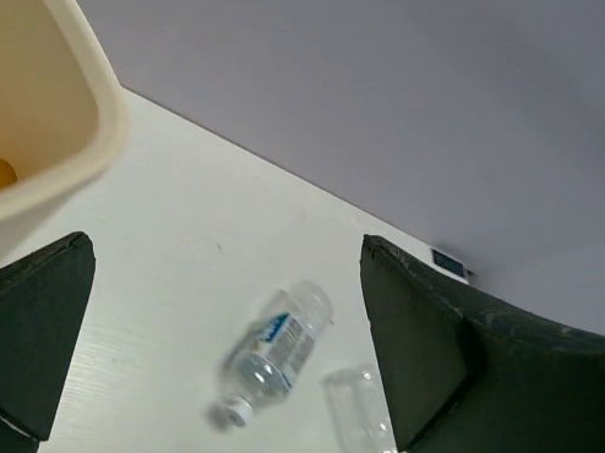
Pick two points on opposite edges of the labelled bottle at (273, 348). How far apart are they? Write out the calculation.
Physical span ≈ 19.3 cm
Opposite edges: (232, 423), (311, 282)
Span in the image = sqrt((311 - 232)^2 + (423 - 282)^2) = 162 px
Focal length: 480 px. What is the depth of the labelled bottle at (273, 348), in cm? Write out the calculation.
Depth = focal length * physical span / span in the image = 480 * 19.3 / 162 = 57.2 cm
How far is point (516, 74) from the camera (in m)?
0.555
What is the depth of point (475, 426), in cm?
7.4
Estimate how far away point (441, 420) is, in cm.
8.7
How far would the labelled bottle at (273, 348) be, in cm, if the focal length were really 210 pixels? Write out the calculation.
Depth = focal length * physical span / span in the image = 210 * 19.3 / 162 = 25.0 cm
